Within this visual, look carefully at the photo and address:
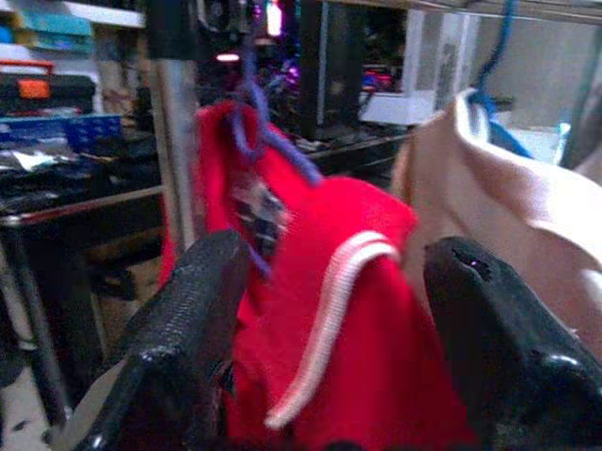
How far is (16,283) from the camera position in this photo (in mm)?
507

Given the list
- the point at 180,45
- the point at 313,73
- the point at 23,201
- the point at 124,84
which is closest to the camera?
the point at 180,45

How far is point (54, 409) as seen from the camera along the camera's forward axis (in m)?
0.61

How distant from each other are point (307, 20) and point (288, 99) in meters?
0.17

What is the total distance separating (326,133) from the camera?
3.066 feet

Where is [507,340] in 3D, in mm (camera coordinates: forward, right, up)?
(64, 35, -19)

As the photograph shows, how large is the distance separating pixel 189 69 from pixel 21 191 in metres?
0.49

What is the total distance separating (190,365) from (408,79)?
1.26m

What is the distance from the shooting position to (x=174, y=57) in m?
0.19

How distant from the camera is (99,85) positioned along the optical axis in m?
1.02

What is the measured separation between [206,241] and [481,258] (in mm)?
60

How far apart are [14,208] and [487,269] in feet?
1.90

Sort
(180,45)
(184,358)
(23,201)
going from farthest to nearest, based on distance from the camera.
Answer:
1. (23,201)
2. (180,45)
3. (184,358)

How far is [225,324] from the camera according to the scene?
78 mm

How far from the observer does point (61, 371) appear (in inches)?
22.88

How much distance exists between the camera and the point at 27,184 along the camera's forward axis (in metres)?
0.57

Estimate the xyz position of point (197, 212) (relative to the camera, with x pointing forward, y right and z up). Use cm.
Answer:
(21.8, -6.1, 0.7)

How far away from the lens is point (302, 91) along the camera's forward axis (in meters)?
0.89

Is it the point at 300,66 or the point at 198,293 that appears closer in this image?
the point at 198,293

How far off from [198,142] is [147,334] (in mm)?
167

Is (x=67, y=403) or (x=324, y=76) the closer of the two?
(x=67, y=403)

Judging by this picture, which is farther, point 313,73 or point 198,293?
point 313,73

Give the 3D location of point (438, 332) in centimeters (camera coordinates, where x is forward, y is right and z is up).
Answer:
(9.3, 3.3, -2.6)
